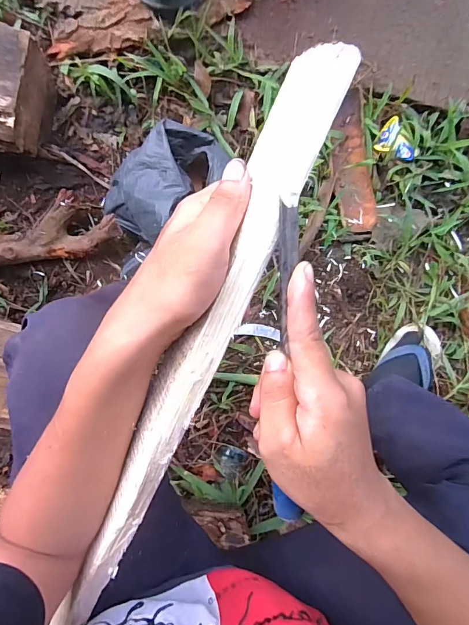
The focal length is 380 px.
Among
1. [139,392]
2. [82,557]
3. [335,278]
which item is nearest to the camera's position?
[139,392]

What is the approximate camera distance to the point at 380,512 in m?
0.233

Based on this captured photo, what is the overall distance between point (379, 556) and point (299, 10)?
100.4 centimetres

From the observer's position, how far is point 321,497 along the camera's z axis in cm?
22.0

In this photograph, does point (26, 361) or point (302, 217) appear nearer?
point (26, 361)

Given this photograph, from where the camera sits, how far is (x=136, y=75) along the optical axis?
31.31 inches

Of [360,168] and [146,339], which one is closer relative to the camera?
[146,339]

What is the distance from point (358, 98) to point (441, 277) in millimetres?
408

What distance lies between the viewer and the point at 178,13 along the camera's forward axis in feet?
2.542

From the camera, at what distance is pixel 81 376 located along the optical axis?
23.2 centimetres

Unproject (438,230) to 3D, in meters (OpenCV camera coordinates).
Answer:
(0.437, -0.172, 0.895)

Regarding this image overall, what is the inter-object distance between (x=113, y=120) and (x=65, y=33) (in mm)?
180

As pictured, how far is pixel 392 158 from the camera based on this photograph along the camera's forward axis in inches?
34.77

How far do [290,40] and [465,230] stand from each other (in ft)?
1.853

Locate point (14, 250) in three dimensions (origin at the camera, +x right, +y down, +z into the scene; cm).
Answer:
(-42.6, -11.6, 71.8)

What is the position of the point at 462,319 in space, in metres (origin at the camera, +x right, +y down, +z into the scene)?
(0.457, 0.021, 0.823)

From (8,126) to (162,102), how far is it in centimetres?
34.0

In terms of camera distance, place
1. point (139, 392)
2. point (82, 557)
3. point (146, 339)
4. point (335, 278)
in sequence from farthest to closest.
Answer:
point (335, 278), point (82, 557), point (139, 392), point (146, 339)

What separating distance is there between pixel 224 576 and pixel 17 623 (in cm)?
21.4

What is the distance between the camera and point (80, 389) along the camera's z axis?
232mm

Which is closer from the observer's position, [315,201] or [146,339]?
[146,339]

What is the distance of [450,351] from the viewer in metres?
0.802

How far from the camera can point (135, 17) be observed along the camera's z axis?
2.644 feet
